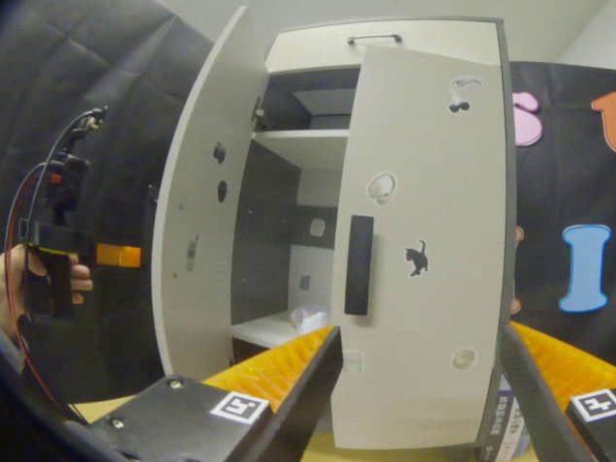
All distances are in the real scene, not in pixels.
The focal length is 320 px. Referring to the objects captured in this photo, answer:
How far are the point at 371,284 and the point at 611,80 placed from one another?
1.20 meters

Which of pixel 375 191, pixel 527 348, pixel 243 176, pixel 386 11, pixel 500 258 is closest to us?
pixel 527 348

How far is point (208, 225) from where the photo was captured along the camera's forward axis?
0.54m

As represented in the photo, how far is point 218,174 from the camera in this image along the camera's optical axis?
21.43 inches

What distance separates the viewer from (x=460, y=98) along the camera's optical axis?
1.443 feet

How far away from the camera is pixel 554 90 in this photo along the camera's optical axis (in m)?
0.71

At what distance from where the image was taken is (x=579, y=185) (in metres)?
0.67

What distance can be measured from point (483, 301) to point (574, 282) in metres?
0.60

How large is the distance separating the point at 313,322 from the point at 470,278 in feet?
1.02

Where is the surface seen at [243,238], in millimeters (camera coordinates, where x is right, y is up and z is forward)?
(-141, -21, 663)

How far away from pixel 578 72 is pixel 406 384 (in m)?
1.26

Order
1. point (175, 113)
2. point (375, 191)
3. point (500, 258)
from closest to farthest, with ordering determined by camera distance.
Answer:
point (500, 258) → point (375, 191) → point (175, 113)

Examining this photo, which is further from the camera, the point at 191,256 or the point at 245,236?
the point at 245,236

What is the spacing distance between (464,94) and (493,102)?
5.5 centimetres

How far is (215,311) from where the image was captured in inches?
22.02

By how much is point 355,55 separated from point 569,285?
944 mm

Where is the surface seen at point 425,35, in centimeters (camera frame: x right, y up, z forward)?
(20.7, 46.0, 49.0)

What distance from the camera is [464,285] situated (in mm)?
410

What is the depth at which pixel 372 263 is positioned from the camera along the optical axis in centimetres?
47.1

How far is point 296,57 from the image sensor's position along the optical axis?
0.60m

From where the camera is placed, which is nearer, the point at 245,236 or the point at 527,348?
the point at 527,348

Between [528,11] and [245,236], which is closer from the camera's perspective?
[245,236]

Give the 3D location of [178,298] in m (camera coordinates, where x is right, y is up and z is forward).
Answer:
(-0.218, -0.123, 0.464)
